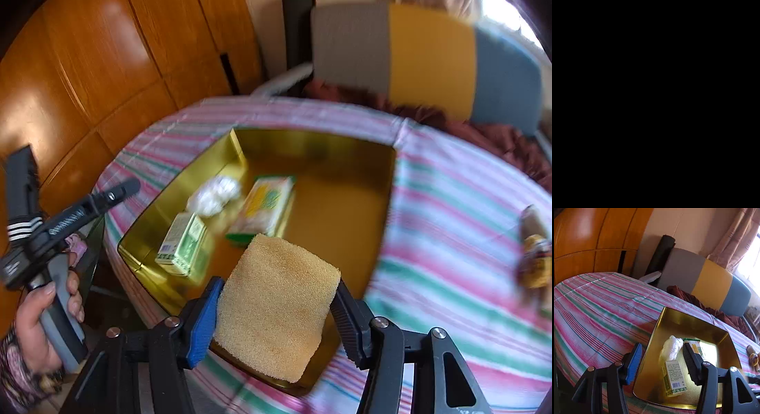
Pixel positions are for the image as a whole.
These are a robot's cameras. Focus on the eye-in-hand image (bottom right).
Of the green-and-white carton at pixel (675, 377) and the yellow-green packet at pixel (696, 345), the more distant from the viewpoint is the yellow-green packet.
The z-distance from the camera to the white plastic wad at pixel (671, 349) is 7.5 inches.
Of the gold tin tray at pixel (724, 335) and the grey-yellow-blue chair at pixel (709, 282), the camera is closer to the gold tin tray.
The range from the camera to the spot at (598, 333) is 8.3 inches.
